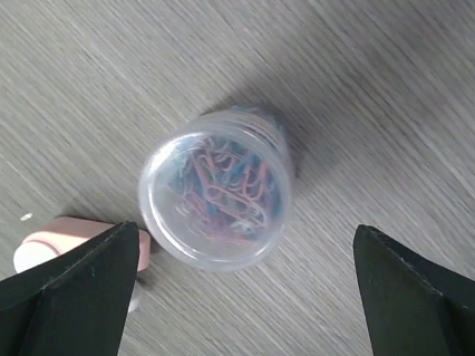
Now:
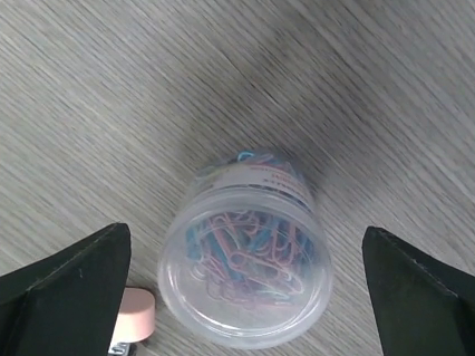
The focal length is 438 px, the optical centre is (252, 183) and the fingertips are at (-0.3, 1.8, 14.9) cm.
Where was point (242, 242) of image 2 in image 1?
[218, 177]
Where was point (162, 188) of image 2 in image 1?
[164, 136]
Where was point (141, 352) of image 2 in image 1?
[136, 290]
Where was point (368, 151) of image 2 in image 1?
[348, 112]
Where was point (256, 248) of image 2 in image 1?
[230, 184]
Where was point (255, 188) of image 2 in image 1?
[233, 124]
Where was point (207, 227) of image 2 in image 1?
[191, 163]
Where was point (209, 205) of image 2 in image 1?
[191, 138]
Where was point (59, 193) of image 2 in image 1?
[78, 135]
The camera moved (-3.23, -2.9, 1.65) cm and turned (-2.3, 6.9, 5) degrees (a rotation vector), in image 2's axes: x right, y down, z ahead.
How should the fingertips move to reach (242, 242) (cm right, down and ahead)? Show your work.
In image 1: (218, 177)
Lens distortion: small
Corrected for the turn = (218, 177) rotated by (2.3, -6.9, -5) degrees = (163, 165)
Disparity in x = 163 − 242 = -79 px
Pixels from centre = 163 − 252 = -89 px
Depth = (focal length × move right − pixels from centre × move ahead) ÷ disparity = (438 × (-3.23) − (-89) × 1.65) ÷ (-79) = (-1414.74 − (-146.85)) ÷ (-79) = -1267.89 ÷ (-79) = 16.0 cm
Right of the camera = (x − centre x) × depth ÷ focal length = (242 − 252) × 16.0 ÷ 438 = -0.4 cm
Down from the camera = (y − centre y) × depth ÷ focal length = (242 − 183) × 16.0 ÷ 438 = 2.2 cm
Offset = (right, down, depth) − fingertips = (-0.4, 2.2, 16.0) − (-0.3, 1.8, 14.9) = (-0.1, 0.4, 1.1) cm
Between the fingers? yes
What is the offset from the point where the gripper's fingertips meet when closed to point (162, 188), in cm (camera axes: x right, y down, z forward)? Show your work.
In image 1: (164, 136)
Lens distortion: small
Corrected for the turn = (164, 136) rotated by (2.3, -6.9, -5) degrees = (102, 127)
Disparity in y = 127 − 188 = -61 px
Pixels from centre = 127 − 183 = -56 px
Depth = (focal length × move down − pixels from centre × move ahead) ÷ disparity = (438 × (-2.9) − (-56) × 1.65) ÷ (-61) = (-1270.2 − (-92.4)) ÷ (-61) = -1177.8 ÷ (-61) = 19.3 cm
Right of the camera = (x − centre x) × depth ÷ focal length = (162 − 252) × 19.3 ÷ 438 = -4.0 cm
Down from the camera = (y − centre y) × depth ÷ focal length = (188 − 183) × 19.3 ÷ 438 = 0.2 cm
Offset = (right, down, depth) − fingertips = (-4.0, 0.2, 19.3) − (-0.3, 1.8, 14.9) = (-3.7, -1.6, 4.4) cm
Between the fingers? no
